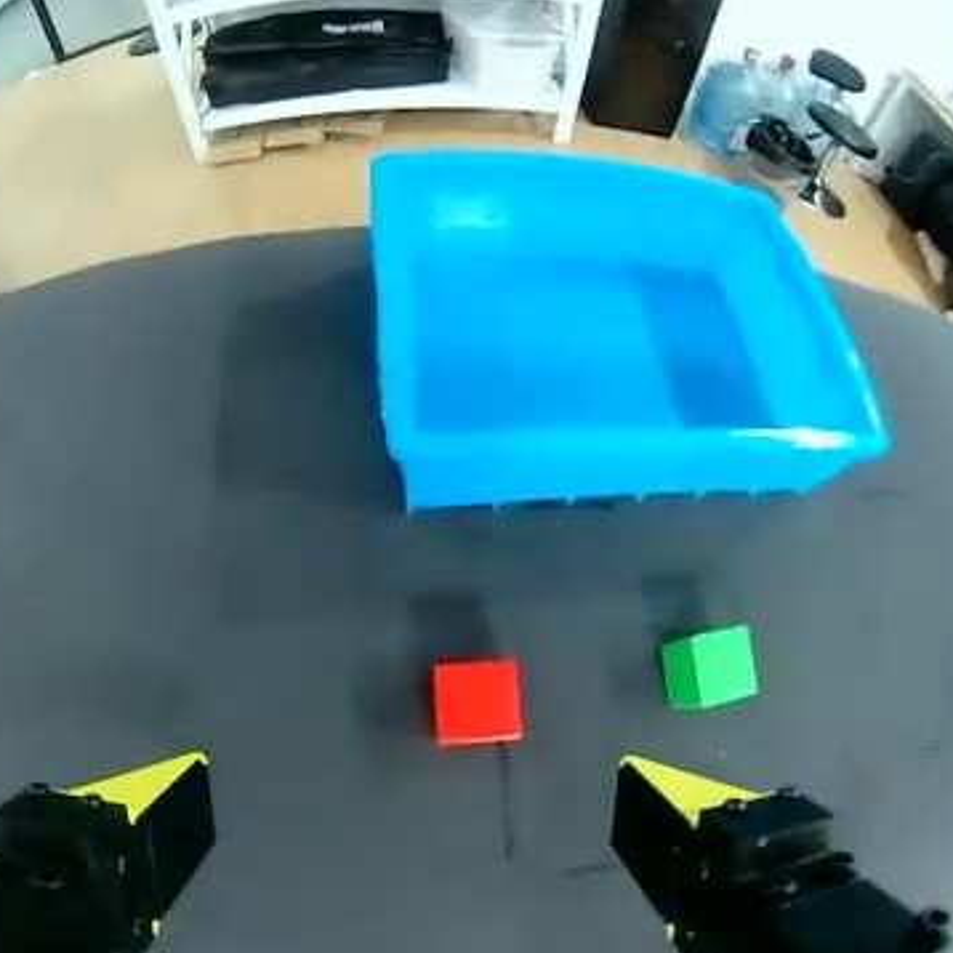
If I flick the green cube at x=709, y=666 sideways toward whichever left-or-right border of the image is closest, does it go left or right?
Right
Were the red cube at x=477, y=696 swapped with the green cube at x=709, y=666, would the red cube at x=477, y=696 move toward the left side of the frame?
No
